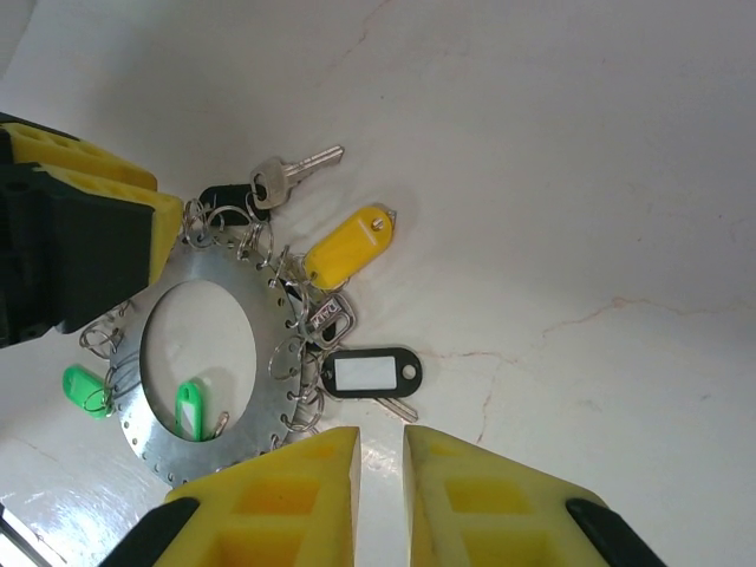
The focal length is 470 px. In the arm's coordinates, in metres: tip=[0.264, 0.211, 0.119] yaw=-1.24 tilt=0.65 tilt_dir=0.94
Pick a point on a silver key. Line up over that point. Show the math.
Silver key: pixel (289, 169)
Going straight down, the gripper lands at: (483, 379)
Offset right in the image: about -0.094 m
Offset up in the image: about 0.098 m
Image right, in the arm's axes = (cos(yaw), sin(yaw)) = (cos(-1.24), sin(-1.24)) = (0.325, -0.946)
Image up, in the arm's axes = (-sin(yaw), cos(yaw)) = (0.946, 0.325)
Move = offset right * image right + offset up * image up = -0.094 * (0.325, -0.946) + 0.098 * (0.946, 0.325) = (0.062, 0.121) m
New position = tip + move = (0.264, 0.211) + (0.062, 0.121) = (0.326, 0.332) m
Distance to move = sqrt(0.062^2 + 0.121^2) = 0.136 m
Already lined up (within 0.02 m)? 0.136 >= 0.02, so no
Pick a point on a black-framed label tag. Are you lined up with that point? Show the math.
Black-framed label tag: pixel (372, 372)
Going straight down, the gripper lands at: (483, 379)
Offset right in the image: about -0.050 m
Offset up in the image: about 0.000 m
Image right, in the arm's axes = (cos(yaw), sin(yaw)) = (cos(-1.24), sin(-1.24)) = (0.325, -0.946)
Image up, in the arm's axes = (-sin(yaw), cos(yaw)) = (0.946, 0.325)
Move = offset right * image right + offset up * image up = -0.050 * (0.325, -0.946) + 0.000 * (0.946, 0.325) = (-0.016, 0.047) m
New position = tip + move = (0.264, 0.211) + (-0.016, 0.047) = (0.248, 0.258) m
Distance to move = sqrt((-0.016)^2 + 0.047^2) = 0.050 m
Lined up (within 0.02 m)? 0.050 >= 0.02, so no
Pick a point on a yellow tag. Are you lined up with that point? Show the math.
Yellow tag: pixel (349, 245)
Going straight down, the gripper lands at: (483, 379)
Offset right in the image: about -0.059 m
Offset up in the image: about 0.058 m
Image right, in the arm's axes = (cos(yaw), sin(yaw)) = (cos(-1.24), sin(-1.24)) = (0.325, -0.946)
Image up, in the arm's axes = (-sin(yaw), cos(yaw)) = (0.946, 0.325)
Move = offset right * image right + offset up * image up = -0.059 * (0.325, -0.946) + 0.058 * (0.946, 0.325) = (0.036, 0.075) m
New position = tip + move = (0.264, 0.211) + (0.036, 0.075) = (0.300, 0.286) m
Distance to move = sqrt(0.036^2 + 0.075^2) = 0.083 m
Lined up (within 0.02 m)? 0.083 >= 0.02, so no
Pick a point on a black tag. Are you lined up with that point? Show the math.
Black tag: pixel (222, 195)
Going straight down, the gripper lands at: (483, 379)
Offset right in the image: about -0.136 m
Offset up in the image: about 0.089 m
Image right, in the arm's axes = (cos(yaw), sin(yaw)) = (cos(-1.24), sin(-1.24)) = (0.325, -0.946)
Image up, in the arm's axes = (-sin(yaw), cos(yaw)) = (0.946, 0.325)
Move = offset right * image right + offset up * image up = -0.136 * (0.325, -0.946) + 0.089 * (0.946, 0.325) = (0.040, 0.158) m
New position = tip + move = (0.264, 0.211) + (0.040, 0.158) = (0.304, 0.369) m
Distance to move = sqrt(0.040^2 + 0.158^2) = 0.163 m
Lined up (within 0.02 m)? 0.163 >= 0.02, so no
